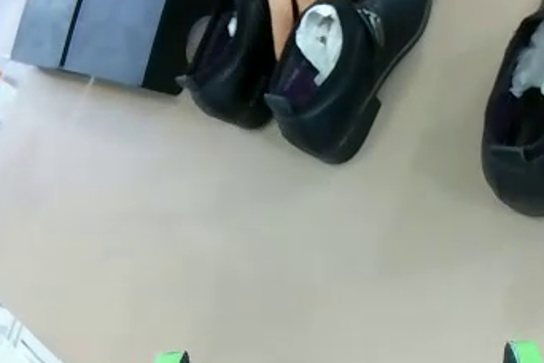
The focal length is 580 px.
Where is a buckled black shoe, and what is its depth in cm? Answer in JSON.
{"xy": [350, 39], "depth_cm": 48.9}
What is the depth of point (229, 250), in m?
0.579
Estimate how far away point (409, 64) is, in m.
0.551
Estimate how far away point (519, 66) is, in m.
0.420
